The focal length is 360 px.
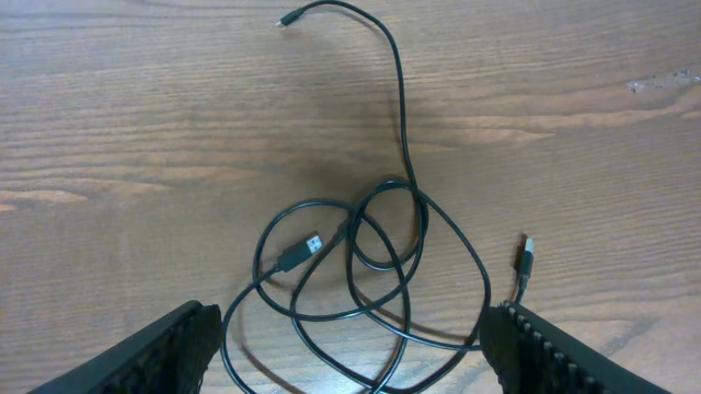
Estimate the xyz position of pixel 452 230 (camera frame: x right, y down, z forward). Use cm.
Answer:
(9.0, 3.0, 32.1)

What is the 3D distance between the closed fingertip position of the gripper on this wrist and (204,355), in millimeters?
44

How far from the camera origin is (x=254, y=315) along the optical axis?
293mm

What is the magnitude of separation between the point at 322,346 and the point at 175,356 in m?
0.221

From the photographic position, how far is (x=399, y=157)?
0.341 metres

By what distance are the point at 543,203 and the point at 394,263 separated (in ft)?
0.503

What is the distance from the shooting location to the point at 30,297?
0.292m

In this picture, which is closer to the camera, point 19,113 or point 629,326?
point 629,326

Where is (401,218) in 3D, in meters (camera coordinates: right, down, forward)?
(0.043, 0.019, 0.323)

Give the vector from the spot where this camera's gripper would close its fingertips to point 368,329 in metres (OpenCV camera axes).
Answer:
(0.013, 0.075, 0.198)

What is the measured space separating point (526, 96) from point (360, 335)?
0.944 ft

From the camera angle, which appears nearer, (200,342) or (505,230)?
(200,342)

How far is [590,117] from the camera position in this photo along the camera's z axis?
1.185 ft

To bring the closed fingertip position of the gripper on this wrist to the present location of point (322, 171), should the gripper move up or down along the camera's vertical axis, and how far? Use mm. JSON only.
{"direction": "up", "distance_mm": 58}

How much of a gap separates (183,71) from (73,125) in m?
0.115

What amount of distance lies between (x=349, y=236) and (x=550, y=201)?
0.626ft

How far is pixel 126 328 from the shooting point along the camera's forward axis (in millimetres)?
287

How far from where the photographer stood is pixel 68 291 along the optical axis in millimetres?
295

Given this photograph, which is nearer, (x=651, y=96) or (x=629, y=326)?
(x=629, y=326)

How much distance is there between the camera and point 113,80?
1.176 feet

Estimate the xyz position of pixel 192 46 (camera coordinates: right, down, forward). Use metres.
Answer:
(-0.170, -0.160, 0.374)

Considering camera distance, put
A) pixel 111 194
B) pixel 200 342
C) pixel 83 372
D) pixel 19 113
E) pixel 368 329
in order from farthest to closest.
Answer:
pixel 19 113 → pixel 111 194 → pixel 368 329 → pixel 200 342 → pixel 83 372

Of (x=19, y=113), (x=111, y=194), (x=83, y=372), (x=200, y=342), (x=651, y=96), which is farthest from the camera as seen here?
(x=651, y=96)

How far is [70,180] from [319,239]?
0.237 metres

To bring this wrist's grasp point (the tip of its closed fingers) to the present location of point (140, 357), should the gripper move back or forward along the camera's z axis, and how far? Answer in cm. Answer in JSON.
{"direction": "back", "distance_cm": 2.6}

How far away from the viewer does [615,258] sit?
0.317 meters

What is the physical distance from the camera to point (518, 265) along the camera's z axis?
31.3cm
